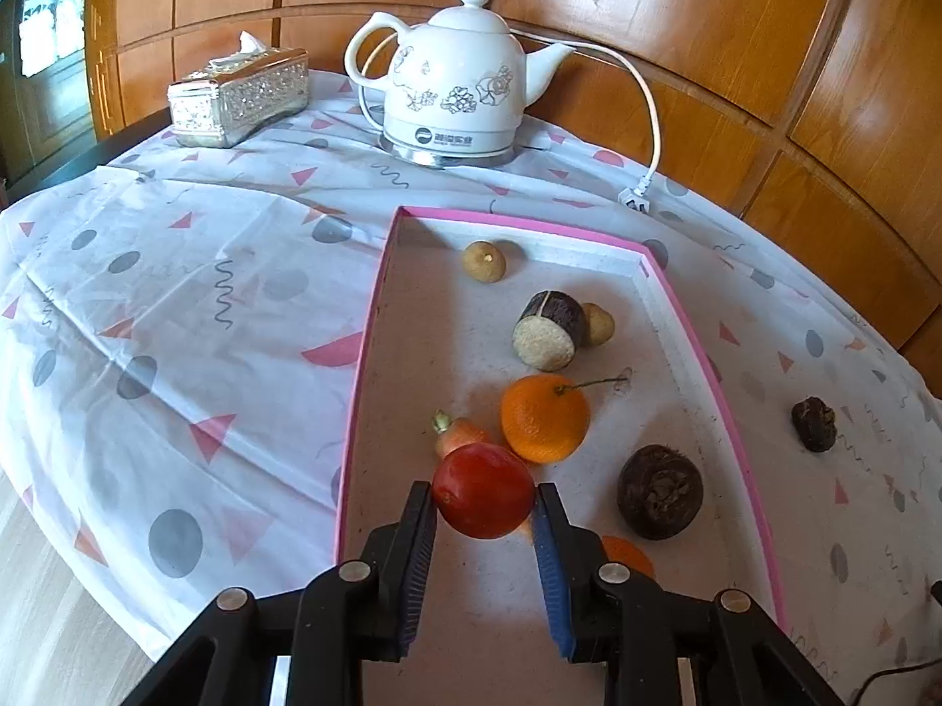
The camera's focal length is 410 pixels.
(1) If the two were slid sideways, each keeping its distance from the camera, until they overlapped in the picture, which of the red tomato @ (x=482, y=488) or the white electric kettle would be on top?
Solution: the red tomato
(2) Bucketing x into two bins where bin 0 is the left half, which does the part of the patterned white cloth @ (x=164, y=327) fall in, column 0 or column 1?
Solution: column 0
